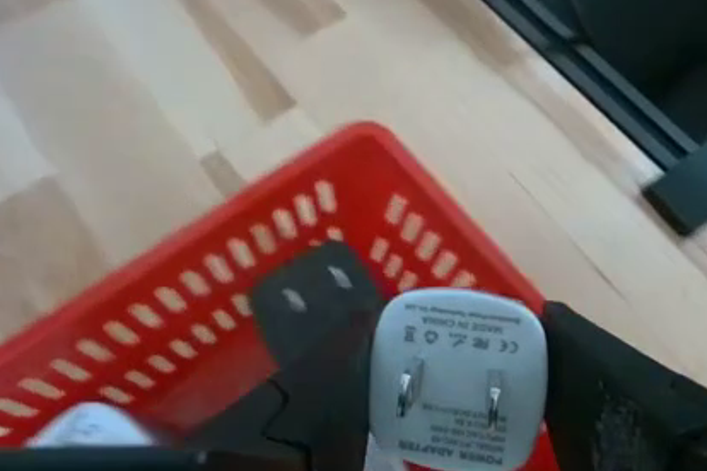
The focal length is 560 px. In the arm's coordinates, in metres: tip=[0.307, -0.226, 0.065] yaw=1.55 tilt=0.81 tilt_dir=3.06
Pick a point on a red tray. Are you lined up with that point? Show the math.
Red tray: pixel (151, 347)
Going straight down, the gripper lands at: (458, 327)
Error right in the image ≈ -0.077 m
Error up in the image ≈ 0.006 m (measured parallel to the ground, though from here the point appears below the landing spot)
Image right, in the arm's axes = (cos(yaw), sin(yaw)) = (cos(1.55), sin(1.55)) = (0.021, 1.000)
Image up, in the arm's axes = (-sin(yaw), cos(yaw)) = (-1.000, 0.021)
Move = error right * image right + error up * image up = -0.077 * (0.021, 1.000) + 0.006 * (-1.000, 0.021) = (-0.008, -0.077) m
Target = tip + move = (0.307, -0.226) + (-0.008, -0.077) = (0.299, -0.303) m
Length of the move = sqrt((-0.008)^2 + (-0.077)^2) = 0.077 m
Lined up (within 0.02 m)? 0.077 >= 0.02, so no
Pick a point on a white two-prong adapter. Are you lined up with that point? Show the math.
White two-prong adapter: pixel (458, 369)
Going straight down, the gripper lands at: (458, 327)
Error right in the image ≈ -0.002 m
Error up in the image ≈ -0.011 m
Image right, in the arm's axes = (cos(yaw), sin(yaw)) = (cos(1.55), sin(1.55)) = (0.021, 1.000)
Image up, in the arm's axes = (-sin(yaw), cos(yaw)) = (-1.000, 0.021)
Move = error right * image right + error up * image up = -0.002 * (0.021, 1.000) + (-0.011) * (-1.000, 0.021) = (0.011, -0.002) m
Target = tip + move = (0.307, -0.226) + (0.011, -0.002) = (0.318, -0.228) m
Length of the move = sqrt(0.011^2 + (-0.002)^2) = 0.011 m
Lined up (within 0.02 m)? 0.011 < 0.02, so yes
